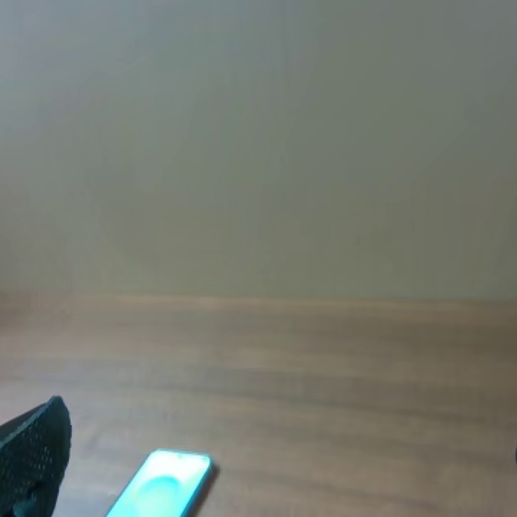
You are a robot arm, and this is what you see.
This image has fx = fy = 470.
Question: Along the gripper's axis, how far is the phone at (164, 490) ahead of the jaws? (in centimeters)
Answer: about 21.1 centimeters

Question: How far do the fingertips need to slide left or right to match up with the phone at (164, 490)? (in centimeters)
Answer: left: 11.6 centimeters

